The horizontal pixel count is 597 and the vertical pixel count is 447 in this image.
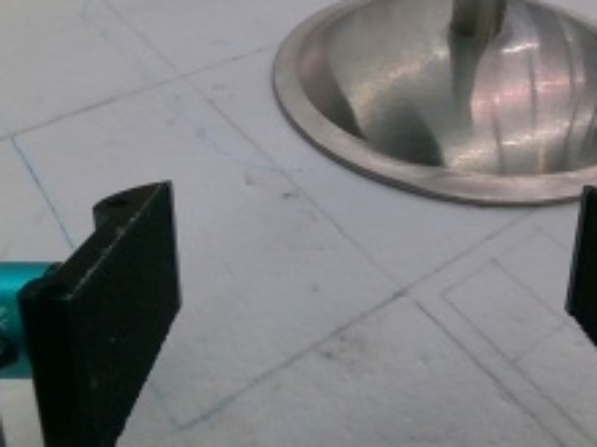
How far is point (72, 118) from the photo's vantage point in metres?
0.22

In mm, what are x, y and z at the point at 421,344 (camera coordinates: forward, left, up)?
(148, -31, -30)

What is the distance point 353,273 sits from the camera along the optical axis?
6.50 inches

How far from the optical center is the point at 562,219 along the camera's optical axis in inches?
7.09

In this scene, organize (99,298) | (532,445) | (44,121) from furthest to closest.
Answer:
(44,121), (532,445), (99,298)

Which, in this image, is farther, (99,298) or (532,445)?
(532,445)

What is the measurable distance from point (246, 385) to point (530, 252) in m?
0.09

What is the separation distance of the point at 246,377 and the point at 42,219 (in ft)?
0.28

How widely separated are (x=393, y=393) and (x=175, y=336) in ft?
0.18

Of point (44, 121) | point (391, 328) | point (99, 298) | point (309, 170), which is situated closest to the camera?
point (99, 298)

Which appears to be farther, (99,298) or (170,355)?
(170,355)

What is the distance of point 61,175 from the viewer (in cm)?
19.7

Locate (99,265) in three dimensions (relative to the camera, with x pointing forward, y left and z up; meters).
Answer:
(0.074, 0.025, -0.005)

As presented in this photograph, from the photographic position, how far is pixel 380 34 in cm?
24.7

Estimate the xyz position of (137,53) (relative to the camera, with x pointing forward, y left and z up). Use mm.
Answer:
(257, 70, 75)

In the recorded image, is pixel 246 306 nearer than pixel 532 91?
Yes

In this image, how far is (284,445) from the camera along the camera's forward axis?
130 mm

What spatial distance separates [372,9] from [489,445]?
19.9 centimetres

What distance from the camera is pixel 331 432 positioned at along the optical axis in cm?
13.3

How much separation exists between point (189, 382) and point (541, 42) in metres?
0.19

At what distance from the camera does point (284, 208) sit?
0.18 m

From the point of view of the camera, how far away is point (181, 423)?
0.440 ft
